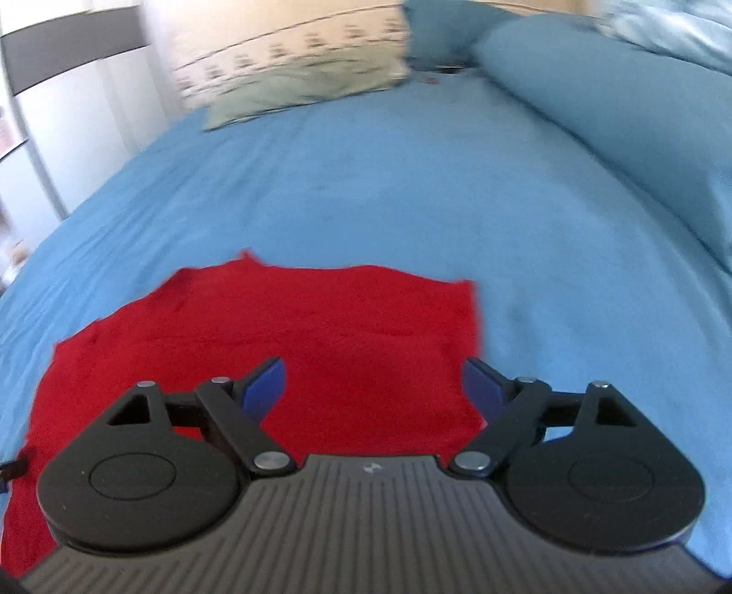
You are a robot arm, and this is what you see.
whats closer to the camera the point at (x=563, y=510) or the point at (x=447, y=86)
the point at (x=563, y=510)
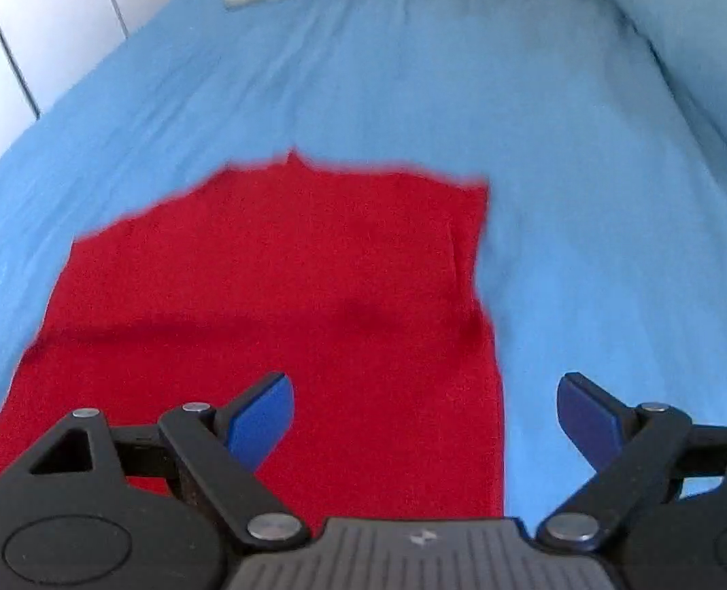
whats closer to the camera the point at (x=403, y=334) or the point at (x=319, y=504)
the point at (x=319, y=504)
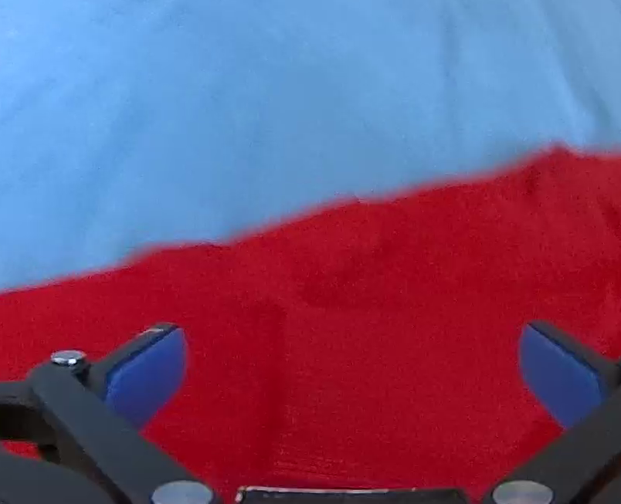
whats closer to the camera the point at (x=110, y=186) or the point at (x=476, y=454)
the point at (x=476, y=454)
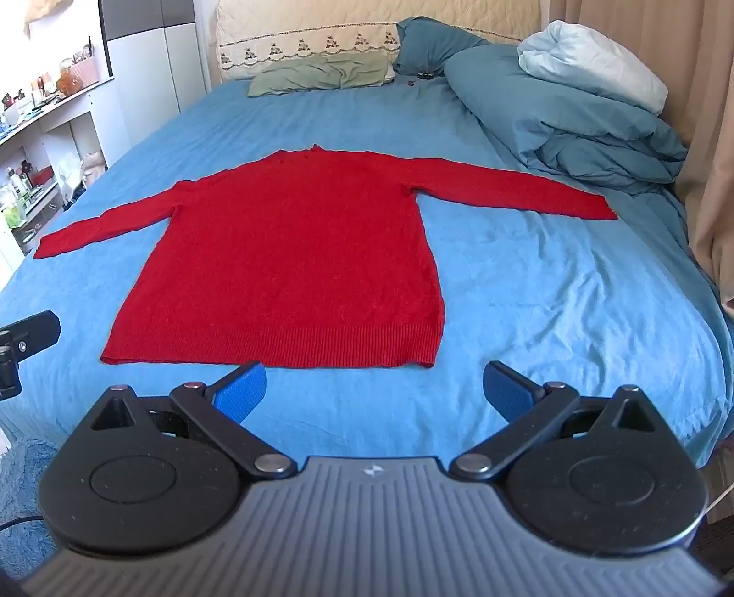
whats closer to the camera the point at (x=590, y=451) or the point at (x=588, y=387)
the point at (x=590, y=451)
